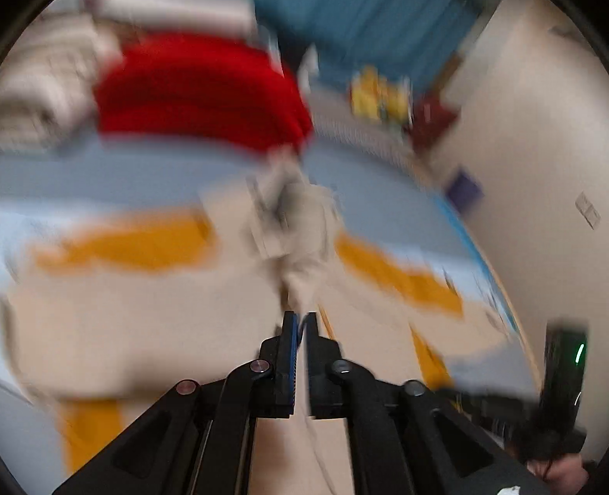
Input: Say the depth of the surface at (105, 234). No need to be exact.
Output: 10 inches
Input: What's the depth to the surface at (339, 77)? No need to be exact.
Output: 55 inches
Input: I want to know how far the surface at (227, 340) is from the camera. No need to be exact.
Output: 10 inches
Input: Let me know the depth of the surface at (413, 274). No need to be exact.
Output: 21 inches
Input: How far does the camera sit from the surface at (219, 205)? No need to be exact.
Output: 14 inches
